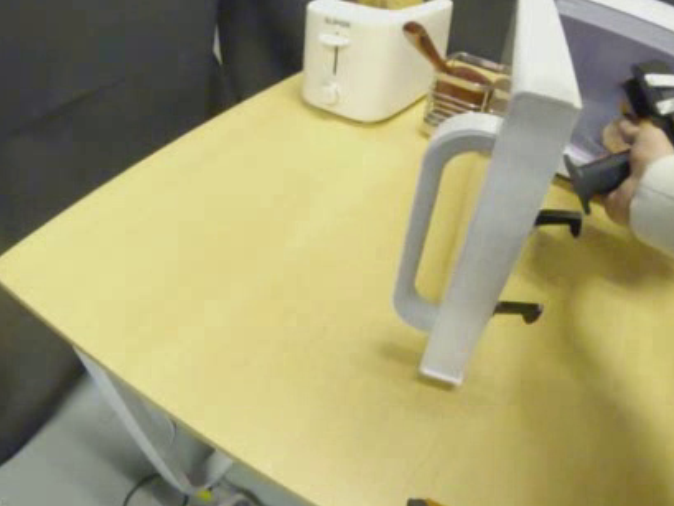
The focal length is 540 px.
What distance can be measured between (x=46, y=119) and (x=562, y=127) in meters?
0.788

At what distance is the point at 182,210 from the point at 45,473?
81.0cm

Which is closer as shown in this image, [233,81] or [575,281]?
[575,281]

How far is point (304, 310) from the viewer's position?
1.407 ft

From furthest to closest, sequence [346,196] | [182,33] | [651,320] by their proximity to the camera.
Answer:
[182,33] > [346,196] > [651,320]

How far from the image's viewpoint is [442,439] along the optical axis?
346 mm

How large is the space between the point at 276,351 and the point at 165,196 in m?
0.246

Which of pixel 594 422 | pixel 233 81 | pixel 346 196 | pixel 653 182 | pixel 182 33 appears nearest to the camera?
pixel 653 182

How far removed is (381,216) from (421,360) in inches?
7.58

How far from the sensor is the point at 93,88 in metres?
0.787

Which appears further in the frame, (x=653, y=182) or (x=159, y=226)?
(x=159, y=226)

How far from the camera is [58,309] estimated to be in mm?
406

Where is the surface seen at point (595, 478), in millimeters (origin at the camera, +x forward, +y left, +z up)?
(322, -196, -184)

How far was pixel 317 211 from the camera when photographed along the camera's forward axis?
0.530m

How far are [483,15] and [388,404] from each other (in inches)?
32.84

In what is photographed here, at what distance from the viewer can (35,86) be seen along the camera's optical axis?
0.687 m

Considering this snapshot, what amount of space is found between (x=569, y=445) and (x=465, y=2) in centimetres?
86.1

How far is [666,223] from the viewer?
0.957ft

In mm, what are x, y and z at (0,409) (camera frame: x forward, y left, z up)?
(846, 668, -341)

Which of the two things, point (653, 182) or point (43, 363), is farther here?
point (43, 363)

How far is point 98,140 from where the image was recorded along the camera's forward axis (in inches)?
33.40

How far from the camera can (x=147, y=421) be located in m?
0.627

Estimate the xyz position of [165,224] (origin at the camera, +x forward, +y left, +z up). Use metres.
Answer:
(0.497, 0.168, 0.033)
